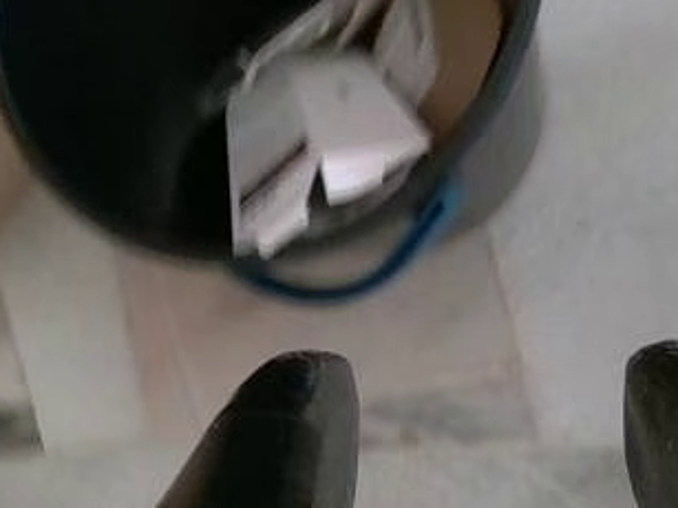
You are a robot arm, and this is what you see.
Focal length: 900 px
Is the point at column 93, row 403 more in the foreground than the point at column 475, row 460? Return JSON.
Answer: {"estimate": false}
Less than 200 mm from the camera: is that where the point at column 312, row 85 is? Return JSON.
Answer: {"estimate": false}
Quick one: the point at column 226, row 241 or the point at column 544, row 146, which is farther out from the camera? Return JSON.
Answer: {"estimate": "point at column 544, row 146"}
depth from camera for the point at column 486, row 473
Report lengths in millimeters. Return JSON.
Answer: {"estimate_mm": 622}
